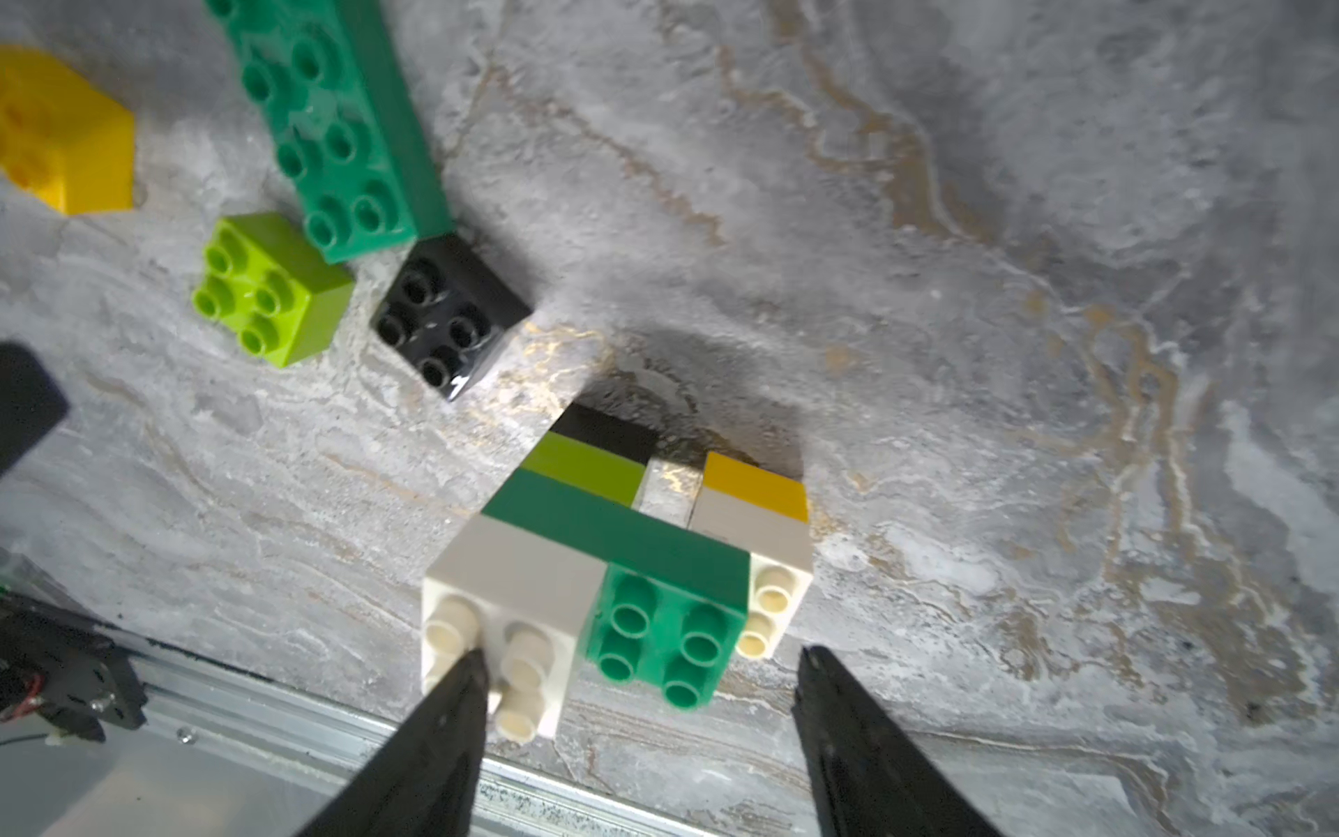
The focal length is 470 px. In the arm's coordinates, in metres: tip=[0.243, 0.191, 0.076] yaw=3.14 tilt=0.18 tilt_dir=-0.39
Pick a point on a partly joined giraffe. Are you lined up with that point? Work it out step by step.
Partly joined giraffe: at (617, 535)
Spot straight below the gripper: (660, 632)
Gap right in the picture: about -0.011 m
Gap up in the picture: about 0.016 m
Picture right, in the arm's axes = (cos(yaw), sin(yaw)) = (cos(3.14), sin(3.14)) = (-1.000, 0.002)
Picture up, in the arm's axes = (-sin(yaw), cos(yaw)) = (-0.002, -1.000)
Move = gap right * picture right + gap up * picture up = -0.011 * (-1.000, 0.002) + 0.016 * (-0.002, -1.000) = (0.011, -0.016) m
Target = tip + move = (0.243, 0.191) + (0.011, -0.016) = (0.254, 0.175) m
Length of the move = sqrt(0.011^2 + (-0.016)^2) = 0.019 m
Lined up (within 0.02 m)? 0.019 < 0.02, so yes
